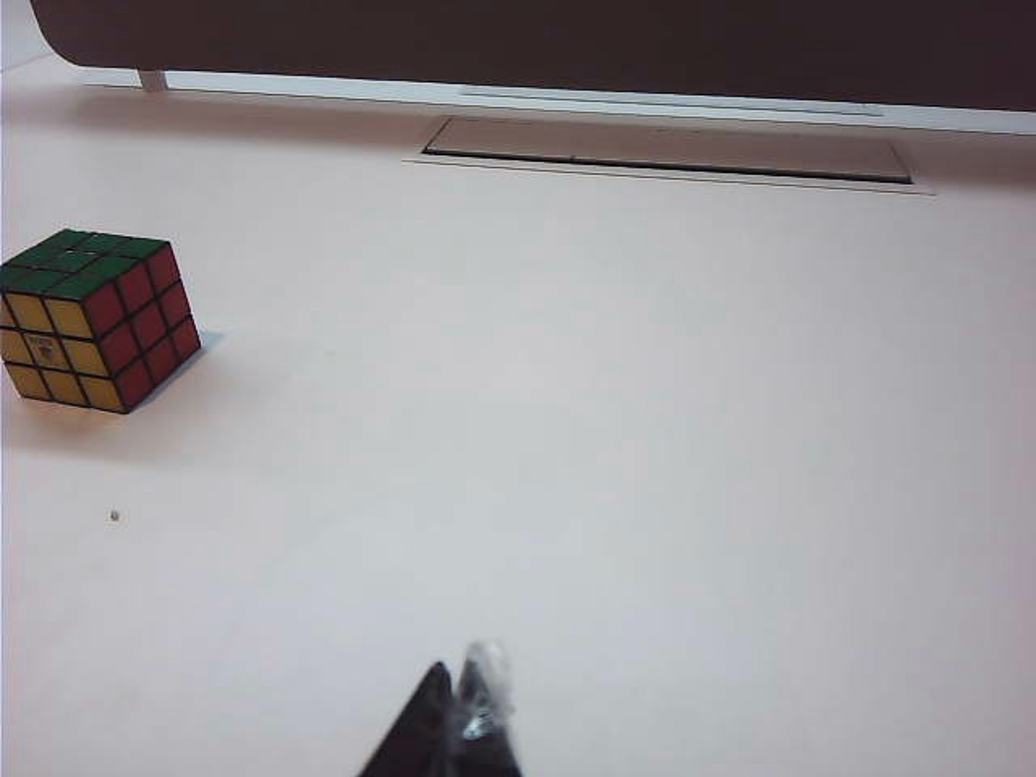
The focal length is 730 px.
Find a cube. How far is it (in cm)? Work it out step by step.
Pixel: (99, 327)
Endpoints: (100, 233), (100, 408)
Size in pixels = 408 - 233 = 175 px
Physical size ≈ 7.9 cm
Distance from the camera = focal length × physical size / size in pixels = 730 × 7.9 / 175 = 33.0 cm
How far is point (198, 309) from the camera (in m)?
0.40
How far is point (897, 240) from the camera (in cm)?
46.7
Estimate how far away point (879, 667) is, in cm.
22.7
